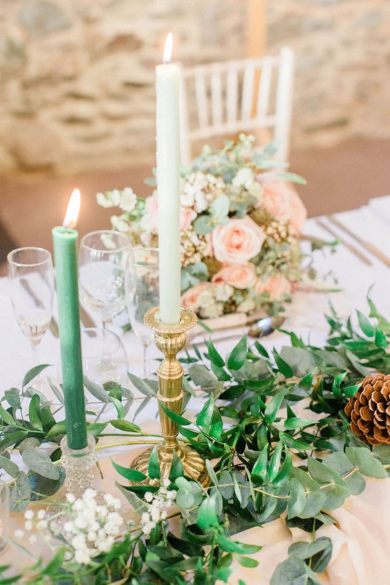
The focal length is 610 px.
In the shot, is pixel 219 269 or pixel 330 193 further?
pixel 330 193

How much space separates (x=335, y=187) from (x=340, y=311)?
7.94ft

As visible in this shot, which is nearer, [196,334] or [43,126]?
[196,334]

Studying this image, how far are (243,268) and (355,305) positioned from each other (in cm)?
27

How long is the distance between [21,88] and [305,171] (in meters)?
1.70

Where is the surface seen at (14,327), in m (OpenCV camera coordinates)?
(-0.35, 0.07, 1.18)

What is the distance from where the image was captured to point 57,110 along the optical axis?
3383 millimetres

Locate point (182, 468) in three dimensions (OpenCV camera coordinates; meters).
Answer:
(-0.01, 0.19, 0.65)

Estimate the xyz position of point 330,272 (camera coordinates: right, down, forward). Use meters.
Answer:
(0.29, -0.04, 1.30)

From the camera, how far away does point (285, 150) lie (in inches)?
98.1

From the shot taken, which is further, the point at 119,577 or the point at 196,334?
the point at 196,334

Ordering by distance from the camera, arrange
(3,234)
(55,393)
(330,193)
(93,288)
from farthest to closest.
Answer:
(330,193) > (3,234) > (93,288) > (55,393)

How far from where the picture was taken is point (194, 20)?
11.1 ft

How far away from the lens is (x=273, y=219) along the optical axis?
1.19 m

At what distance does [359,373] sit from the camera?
94cm

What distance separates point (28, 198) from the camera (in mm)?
3301

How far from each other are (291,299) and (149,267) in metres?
0.36

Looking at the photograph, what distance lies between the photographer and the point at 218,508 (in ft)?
2.07

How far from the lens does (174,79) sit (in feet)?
1.93

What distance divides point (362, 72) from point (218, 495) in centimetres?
386

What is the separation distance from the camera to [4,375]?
3.46ft

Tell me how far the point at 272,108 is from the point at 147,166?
0.90 metres

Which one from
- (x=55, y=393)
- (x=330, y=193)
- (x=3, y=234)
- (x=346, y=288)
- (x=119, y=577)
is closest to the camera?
(x=119, y=577)
